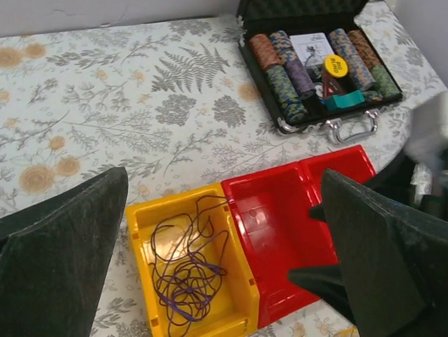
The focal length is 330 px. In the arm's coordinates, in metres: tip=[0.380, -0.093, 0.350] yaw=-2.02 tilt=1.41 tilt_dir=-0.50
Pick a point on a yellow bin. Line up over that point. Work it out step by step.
Yellow bin: pixel (232, 316)
Where the gripper would land: (152, 272)
Offset right in the image ≈ 0.100 m
Offset up in the image ≈ -0.047 m
Image right, in the arm's axes = (cos(yaw), sin(yaw)) = (cos(-2.02), sin(-2.02)) = (-0.434, -0.901)
Image up, in the arm's axes = (-sin(yaw), cos(yaw)) = (0.901, -0.434)
Move = offset right × image right + offset up × image up = 0.100 × (-0.434, -0.901) + (-0.047) × (0.901, -0.434) = (-0.086, -0.070) m
New position = tip + move = (0.380, -0.093) + (-0.086, -0.070) = (0.294, -0.163) m
Length of the move = √((-0.086)² + (-0.070)²) = 0.111 m
Already lined up (within 0.02 m)? 0.111 ≥ 0.02, so no
